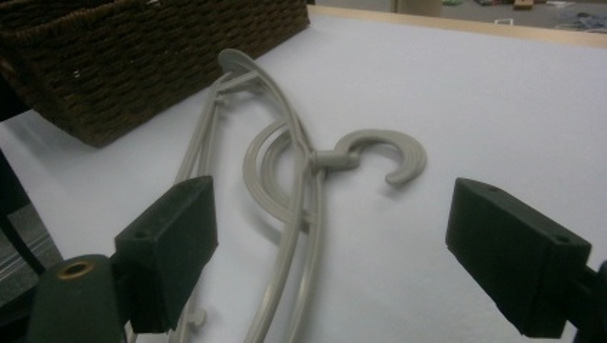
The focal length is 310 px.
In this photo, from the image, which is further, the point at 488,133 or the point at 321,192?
the point at 488,133

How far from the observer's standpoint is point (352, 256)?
0.660 ft

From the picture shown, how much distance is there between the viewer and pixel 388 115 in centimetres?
30.4

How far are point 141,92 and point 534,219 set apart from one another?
0.371 m

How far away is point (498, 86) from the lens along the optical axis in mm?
311

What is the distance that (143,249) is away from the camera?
0.064 meters

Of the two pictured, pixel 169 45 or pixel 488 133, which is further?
pixel 169 45

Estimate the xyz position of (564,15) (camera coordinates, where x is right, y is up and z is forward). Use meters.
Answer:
(1.459, 0.874, 1.727)

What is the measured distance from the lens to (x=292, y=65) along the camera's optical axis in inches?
16.34

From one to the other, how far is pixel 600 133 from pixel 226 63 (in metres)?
0.369

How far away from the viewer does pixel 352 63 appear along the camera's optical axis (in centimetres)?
39.4

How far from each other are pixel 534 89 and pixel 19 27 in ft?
2.078

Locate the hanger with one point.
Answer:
(301, 172)

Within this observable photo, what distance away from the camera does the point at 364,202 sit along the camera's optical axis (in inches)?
9.12

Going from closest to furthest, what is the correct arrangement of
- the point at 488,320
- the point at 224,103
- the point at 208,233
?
the point at 208,233
the point at 488,320
the point at 224,103

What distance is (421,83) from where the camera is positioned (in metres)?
0.335

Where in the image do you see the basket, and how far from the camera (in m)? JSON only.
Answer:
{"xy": [143, 49], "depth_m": 0.331}

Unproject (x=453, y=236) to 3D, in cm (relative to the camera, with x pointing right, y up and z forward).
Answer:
(4.5, -2.0, 9.3)

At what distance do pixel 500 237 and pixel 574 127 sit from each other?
0.254 metres
